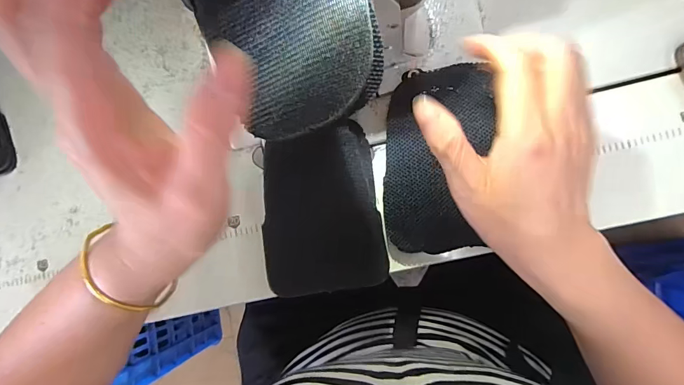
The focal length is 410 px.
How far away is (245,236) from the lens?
37.6 centimetres

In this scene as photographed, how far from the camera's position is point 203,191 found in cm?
16.2

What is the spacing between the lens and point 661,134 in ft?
1.11

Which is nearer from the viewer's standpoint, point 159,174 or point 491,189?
point 159,174

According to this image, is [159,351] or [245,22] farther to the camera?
[159,351]

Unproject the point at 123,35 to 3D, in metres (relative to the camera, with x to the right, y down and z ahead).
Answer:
(-0.221, -0.159, 0.409)

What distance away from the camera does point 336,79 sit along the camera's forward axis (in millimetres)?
180

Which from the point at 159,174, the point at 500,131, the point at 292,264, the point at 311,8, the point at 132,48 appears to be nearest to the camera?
the point at 159,174

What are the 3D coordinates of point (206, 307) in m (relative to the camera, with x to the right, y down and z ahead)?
(-0.124, 0.106, 0.373)

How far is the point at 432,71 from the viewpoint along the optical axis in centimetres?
34.5

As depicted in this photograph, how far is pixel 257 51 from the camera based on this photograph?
0.20 m

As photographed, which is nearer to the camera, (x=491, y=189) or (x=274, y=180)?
(x=491, y=189)

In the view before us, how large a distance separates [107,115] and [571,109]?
226mm

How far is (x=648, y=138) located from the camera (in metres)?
0.34

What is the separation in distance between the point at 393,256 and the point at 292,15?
0.749 ft

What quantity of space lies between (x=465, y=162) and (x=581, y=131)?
66mm

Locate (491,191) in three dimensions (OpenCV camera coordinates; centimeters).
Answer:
(8.3, -0.1, 22.4)

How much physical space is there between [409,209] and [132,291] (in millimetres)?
212

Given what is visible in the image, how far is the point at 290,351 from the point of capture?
0.48 meters

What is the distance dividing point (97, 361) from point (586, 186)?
12.52 inches

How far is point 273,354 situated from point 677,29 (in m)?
0.50

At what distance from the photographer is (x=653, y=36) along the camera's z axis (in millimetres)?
338

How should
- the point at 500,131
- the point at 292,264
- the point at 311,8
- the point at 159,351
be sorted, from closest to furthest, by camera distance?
the point at 311,8
the point at 500,131
the point at 292,264
the point at 159,351
